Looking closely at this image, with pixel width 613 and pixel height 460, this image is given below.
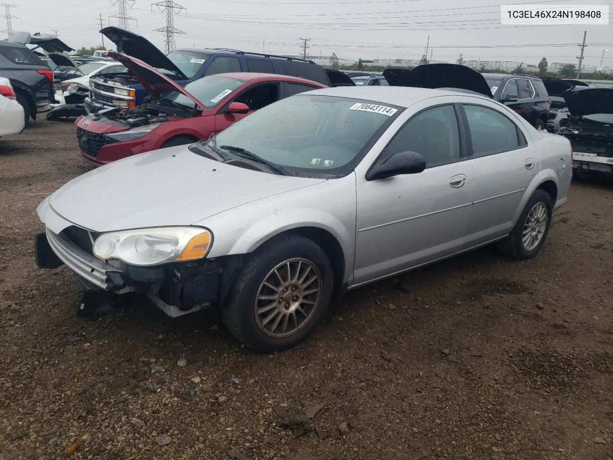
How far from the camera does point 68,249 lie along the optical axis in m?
3.01

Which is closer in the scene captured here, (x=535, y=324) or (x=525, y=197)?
(x=535, y=324)

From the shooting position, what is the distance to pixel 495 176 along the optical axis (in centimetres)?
420

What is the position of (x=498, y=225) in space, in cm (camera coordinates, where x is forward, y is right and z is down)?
(447, 170, -4)

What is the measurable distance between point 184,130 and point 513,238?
390cm

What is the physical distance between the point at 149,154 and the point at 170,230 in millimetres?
1654

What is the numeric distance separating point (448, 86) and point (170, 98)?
4.26m

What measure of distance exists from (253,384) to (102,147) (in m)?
4.09

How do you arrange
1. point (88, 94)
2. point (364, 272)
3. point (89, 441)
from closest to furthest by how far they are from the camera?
point (89, 441) → point (364, 272) → point (88, 94)

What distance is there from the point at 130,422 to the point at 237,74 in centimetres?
567

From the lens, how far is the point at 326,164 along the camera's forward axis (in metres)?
3.37

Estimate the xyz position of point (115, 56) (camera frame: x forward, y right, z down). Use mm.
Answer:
(6207, -2354, -2130)

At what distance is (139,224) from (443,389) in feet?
6.40

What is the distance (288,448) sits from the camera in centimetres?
240

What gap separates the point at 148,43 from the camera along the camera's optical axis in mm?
6906

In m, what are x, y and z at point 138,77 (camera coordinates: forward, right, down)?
(6.60, -2.19, -1.99)

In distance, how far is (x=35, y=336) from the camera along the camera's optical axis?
10.2ft

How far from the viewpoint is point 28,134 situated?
10.9 metres

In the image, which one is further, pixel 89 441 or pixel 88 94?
pixel 88 94

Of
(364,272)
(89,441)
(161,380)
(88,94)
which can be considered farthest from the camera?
(88,94)

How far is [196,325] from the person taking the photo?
131 inches

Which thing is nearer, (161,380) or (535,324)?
(161,380)

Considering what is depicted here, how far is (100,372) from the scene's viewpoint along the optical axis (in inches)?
111
